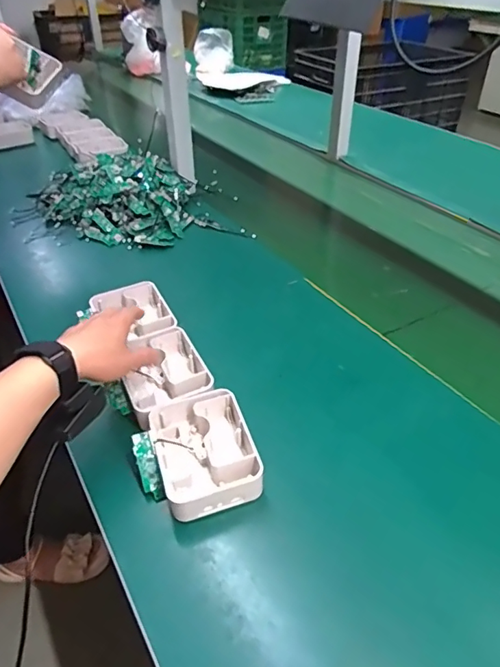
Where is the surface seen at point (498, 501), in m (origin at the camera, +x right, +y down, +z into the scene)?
(0.267, 0.181, 0.525)

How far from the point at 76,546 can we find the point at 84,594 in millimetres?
160

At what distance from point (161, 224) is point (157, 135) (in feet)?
0.73

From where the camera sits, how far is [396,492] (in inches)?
23.90

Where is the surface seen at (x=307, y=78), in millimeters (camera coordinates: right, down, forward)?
(254, -1132, 2168)

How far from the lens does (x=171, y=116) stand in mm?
985

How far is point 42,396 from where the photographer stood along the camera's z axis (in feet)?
1.47

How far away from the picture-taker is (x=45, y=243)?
3.129 ft

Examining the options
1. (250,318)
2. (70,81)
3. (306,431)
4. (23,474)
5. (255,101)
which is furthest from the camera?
(255,101)

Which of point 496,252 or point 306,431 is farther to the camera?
point 496,252

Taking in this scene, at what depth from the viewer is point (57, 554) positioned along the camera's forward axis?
3.809 feet

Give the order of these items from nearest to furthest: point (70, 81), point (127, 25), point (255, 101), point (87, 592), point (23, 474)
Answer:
point (23, 474) < point (87, 592) < point (70, 81) < point (255, 101) < point (127, 25)

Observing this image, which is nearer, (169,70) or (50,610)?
(169,70)

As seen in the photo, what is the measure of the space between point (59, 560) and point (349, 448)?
0.82 meters

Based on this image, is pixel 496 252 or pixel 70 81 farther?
pixel 70 81

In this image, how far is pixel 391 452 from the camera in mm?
633

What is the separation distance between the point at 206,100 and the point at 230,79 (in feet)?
0.49

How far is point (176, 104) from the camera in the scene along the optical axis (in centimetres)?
96.0

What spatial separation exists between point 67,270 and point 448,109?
1.81 metres

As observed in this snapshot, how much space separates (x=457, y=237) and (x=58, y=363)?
801 millimetres

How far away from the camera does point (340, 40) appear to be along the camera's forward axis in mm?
1103

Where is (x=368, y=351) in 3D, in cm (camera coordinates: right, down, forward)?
(17.3, 2.6, 71.1)

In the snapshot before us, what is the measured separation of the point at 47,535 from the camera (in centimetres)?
114.7
